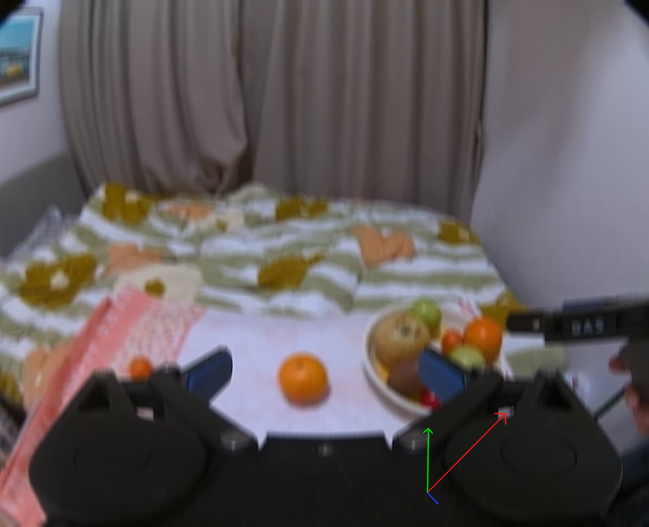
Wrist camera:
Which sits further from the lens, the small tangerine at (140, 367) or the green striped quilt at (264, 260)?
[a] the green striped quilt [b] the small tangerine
a
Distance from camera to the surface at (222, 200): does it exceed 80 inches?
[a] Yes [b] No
b
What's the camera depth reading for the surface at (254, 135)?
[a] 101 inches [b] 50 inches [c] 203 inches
b
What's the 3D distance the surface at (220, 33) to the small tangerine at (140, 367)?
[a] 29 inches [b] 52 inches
b
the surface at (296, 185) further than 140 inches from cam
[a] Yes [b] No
b
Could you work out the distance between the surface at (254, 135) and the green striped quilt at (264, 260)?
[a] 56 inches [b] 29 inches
b
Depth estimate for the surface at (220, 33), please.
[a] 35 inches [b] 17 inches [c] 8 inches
a
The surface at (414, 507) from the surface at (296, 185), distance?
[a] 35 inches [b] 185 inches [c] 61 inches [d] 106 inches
c
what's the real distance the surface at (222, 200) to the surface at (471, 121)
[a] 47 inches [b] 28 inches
a
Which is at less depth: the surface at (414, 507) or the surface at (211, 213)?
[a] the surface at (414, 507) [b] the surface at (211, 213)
a
